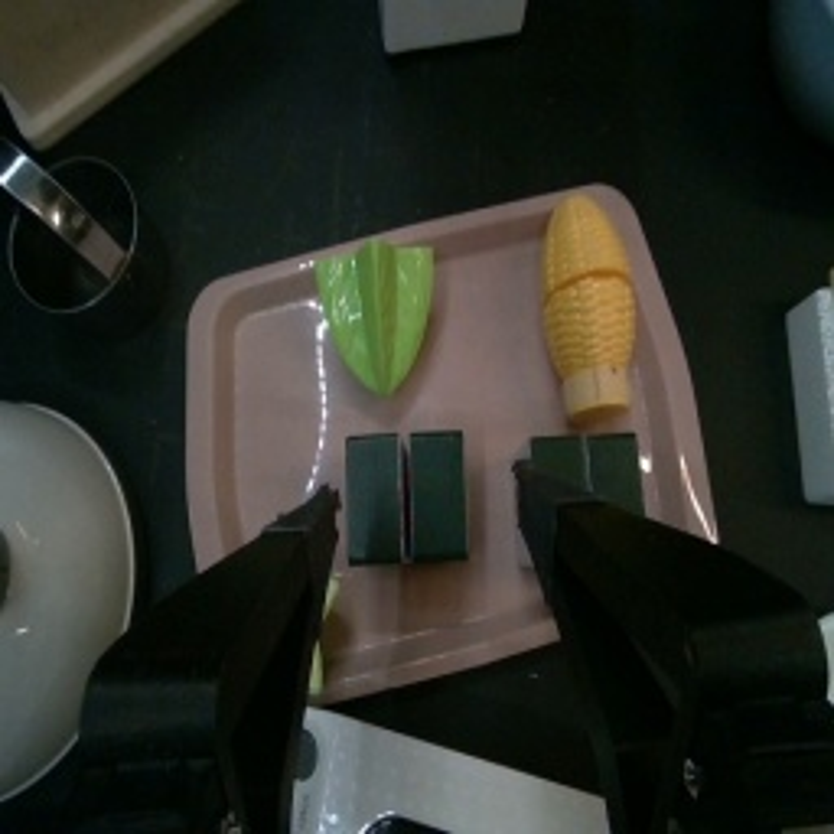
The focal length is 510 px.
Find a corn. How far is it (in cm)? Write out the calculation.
Position in the image: (591, 294)
Endpoints: (545, 311), (633, 311)
Apparent size = 633 - 545 = 88 px
Actual size ≈ 3.4 cm
Depth = focal length · actual size / apparent size = 510 · 3.4 / 88 = 19.7 cm
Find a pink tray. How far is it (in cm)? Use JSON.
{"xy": [262, 343], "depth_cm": 23.5}
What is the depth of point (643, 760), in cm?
10.0
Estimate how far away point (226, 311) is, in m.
0.23
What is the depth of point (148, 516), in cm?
22.3
